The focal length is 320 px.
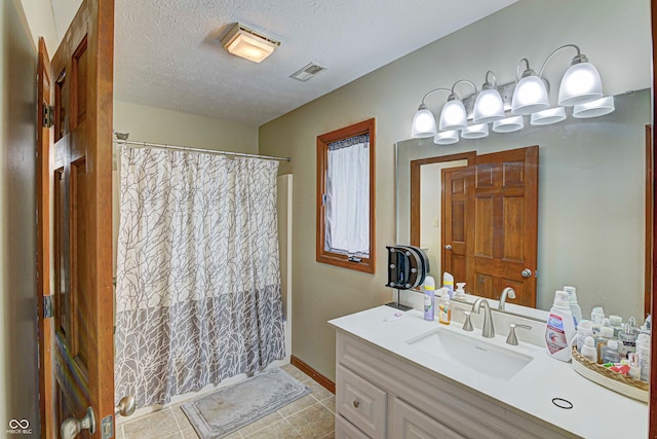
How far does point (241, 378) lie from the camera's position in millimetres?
2758

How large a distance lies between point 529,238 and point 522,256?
0.09m

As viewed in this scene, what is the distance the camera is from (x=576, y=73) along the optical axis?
124 centimetres

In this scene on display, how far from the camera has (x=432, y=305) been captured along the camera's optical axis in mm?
1732

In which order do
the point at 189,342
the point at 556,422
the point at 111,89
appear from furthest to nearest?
the point at 189,342 → the point at 556,422 → the point at 111,89

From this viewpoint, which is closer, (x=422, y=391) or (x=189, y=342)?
(x=422, y=391)

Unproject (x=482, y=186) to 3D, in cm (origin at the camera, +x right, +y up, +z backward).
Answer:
(78, 17, -160)

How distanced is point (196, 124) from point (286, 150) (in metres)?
0.98

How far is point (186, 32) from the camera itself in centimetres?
172

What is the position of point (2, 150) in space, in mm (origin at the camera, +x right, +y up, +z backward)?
(-684, 144, -666)

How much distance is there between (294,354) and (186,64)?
102 inches

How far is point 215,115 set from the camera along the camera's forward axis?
10.6 feet

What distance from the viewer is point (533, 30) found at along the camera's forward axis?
4.67 feet

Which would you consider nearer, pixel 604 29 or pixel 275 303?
pixel 604 29

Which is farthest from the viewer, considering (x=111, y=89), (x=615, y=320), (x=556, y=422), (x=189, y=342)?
(x=189, y=342)

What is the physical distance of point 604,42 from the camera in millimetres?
1235

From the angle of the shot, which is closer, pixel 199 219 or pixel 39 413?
pixel 39 413

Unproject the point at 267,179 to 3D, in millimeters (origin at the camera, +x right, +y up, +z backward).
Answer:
(-575, 377, -2984)

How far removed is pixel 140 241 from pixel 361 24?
2.03 meters

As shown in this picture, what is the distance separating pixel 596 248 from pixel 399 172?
1.06 meters

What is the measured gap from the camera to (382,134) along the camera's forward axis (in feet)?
6.98

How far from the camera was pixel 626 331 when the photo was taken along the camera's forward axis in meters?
1.15

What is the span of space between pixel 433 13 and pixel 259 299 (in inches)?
97.8
